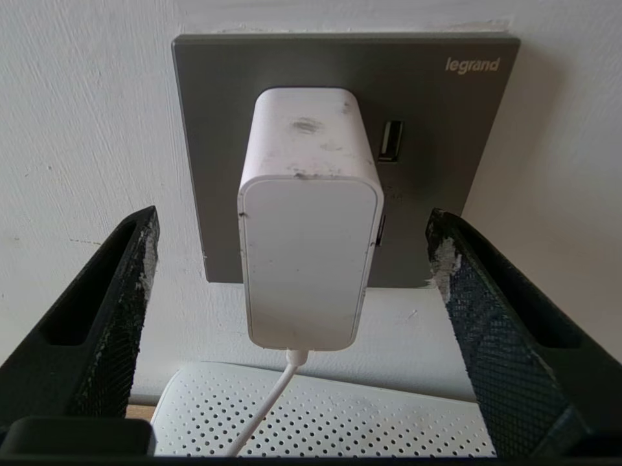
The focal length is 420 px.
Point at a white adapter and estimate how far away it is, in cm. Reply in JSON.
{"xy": [309, 259], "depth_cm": 9.1}
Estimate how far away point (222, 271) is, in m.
0.151
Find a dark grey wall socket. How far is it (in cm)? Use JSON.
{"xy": [219, 129], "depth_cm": 11.6}
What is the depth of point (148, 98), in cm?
12.1
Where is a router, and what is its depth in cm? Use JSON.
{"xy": [362, 420], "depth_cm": 20.4}
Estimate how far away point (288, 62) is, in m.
0.103
